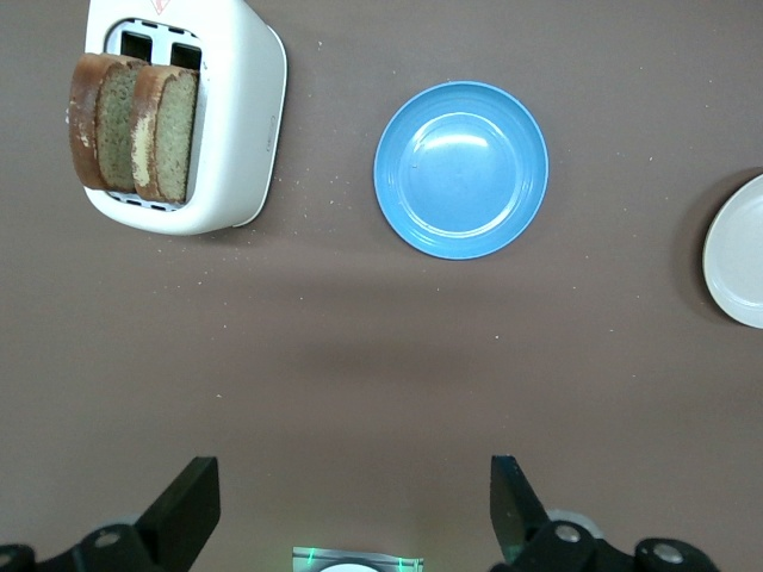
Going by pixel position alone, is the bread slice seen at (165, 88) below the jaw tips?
No.
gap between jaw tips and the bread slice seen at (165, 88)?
12.1 inches.
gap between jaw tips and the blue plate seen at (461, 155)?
17.6 inches.
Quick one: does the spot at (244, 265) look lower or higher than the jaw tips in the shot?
Higher.
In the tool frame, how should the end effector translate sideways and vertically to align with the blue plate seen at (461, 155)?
Right by 3.9 inches, then up by 7.4 inches.
